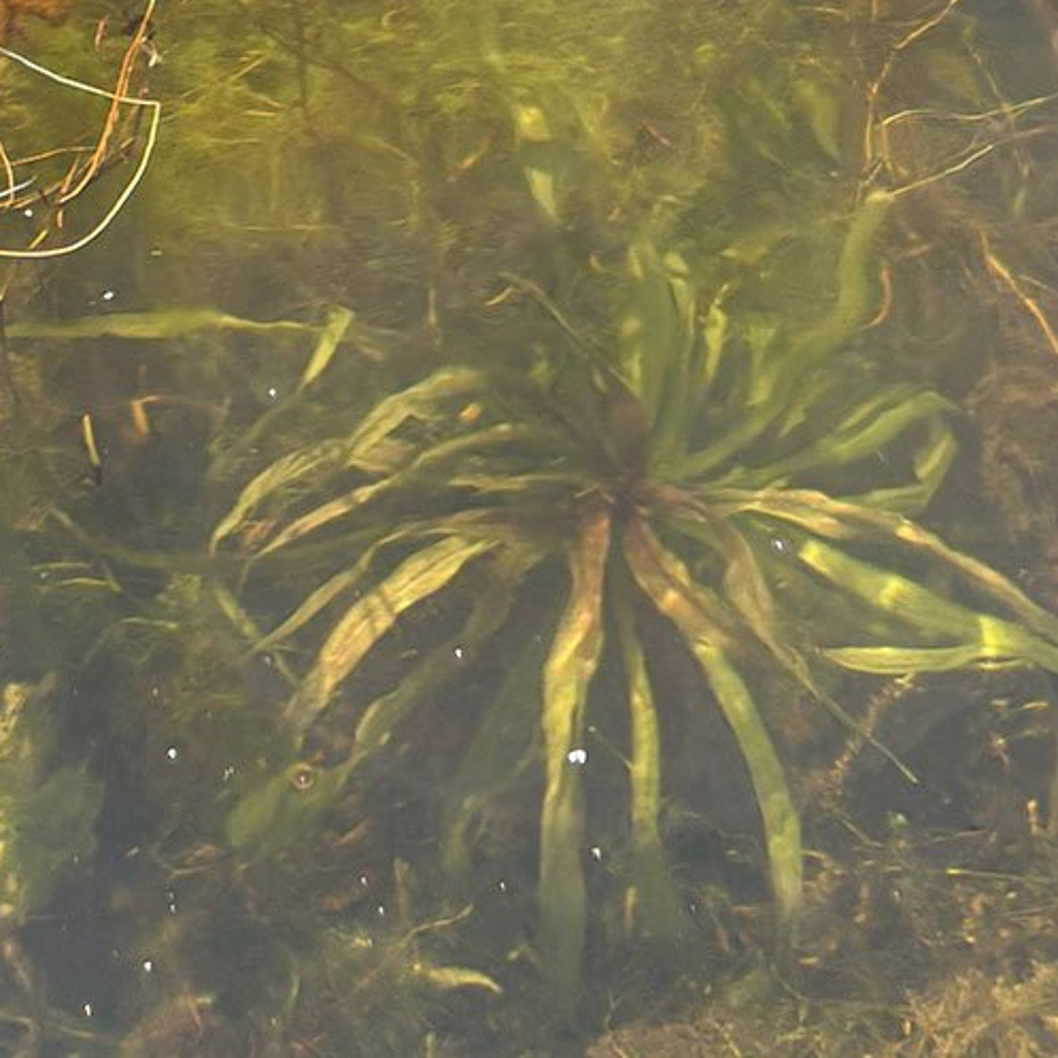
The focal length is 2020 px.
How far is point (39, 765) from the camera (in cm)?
80.1
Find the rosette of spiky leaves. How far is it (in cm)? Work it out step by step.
Position in the image: (636, 544)
Edges: (262, 640), (946, 472)
Size in the image = sqrt((946 - 262)**2 + (640 - 472)**2) = 704 px
Real size ~ 28.6 cm
Depth = focal length * real size / size in the image = 2020 * 28.6 / 704 = 82.1 cm
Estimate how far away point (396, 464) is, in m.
0.826
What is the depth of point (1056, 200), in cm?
84.2
